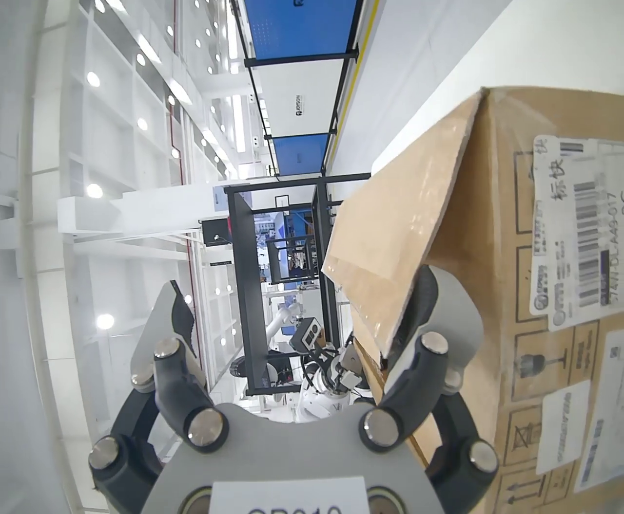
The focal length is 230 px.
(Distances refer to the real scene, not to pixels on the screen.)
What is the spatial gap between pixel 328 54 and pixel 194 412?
117.67 inches

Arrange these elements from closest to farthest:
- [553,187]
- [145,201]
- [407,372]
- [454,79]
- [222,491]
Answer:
[222,491] → [407,372] → [553,187] → [454,79] → [145,201]

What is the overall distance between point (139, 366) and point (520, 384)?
149 mm

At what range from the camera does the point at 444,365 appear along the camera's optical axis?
0.219 feet

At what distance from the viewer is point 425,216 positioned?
102mm

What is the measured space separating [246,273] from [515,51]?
82.9 centimetres

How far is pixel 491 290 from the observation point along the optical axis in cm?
9.7

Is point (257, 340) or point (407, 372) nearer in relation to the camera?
point (407, 372)

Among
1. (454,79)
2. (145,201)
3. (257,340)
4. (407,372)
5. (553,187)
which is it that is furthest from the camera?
(145,201)

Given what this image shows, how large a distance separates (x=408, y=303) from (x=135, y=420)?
9.9 cm

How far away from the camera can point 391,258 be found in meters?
0.124

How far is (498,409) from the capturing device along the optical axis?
0.316 ft

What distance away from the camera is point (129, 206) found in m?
3.267

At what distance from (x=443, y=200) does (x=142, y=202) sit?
4029 millimetres

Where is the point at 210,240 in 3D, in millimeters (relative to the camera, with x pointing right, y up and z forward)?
(-1374, 182, 3392)

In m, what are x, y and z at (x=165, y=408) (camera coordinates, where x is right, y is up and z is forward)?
(-0.038, -0.041, 0.062)

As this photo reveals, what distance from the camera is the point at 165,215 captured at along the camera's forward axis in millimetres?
3321

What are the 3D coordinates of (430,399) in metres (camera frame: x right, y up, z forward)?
(0.033, -0.039, 0.061)

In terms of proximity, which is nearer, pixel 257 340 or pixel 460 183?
pixel 460 183

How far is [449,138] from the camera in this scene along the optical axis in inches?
4.04

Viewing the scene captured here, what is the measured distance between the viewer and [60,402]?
263.8 centimetres

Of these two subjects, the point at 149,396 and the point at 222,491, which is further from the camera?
the point at 149,396

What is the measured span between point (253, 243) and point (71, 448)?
390.2 cm
